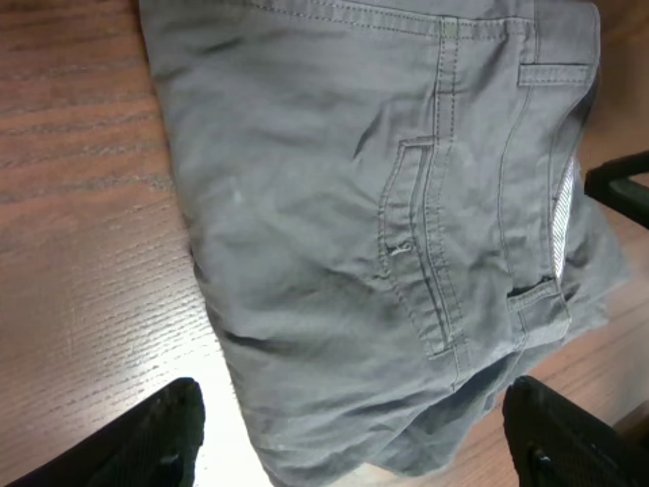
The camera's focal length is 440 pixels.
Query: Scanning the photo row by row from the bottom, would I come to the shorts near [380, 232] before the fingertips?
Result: no
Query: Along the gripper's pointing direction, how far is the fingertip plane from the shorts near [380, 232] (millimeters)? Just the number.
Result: 160
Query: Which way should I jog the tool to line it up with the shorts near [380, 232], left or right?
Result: right
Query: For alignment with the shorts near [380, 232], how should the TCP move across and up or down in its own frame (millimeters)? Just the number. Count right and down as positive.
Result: (15, 32)
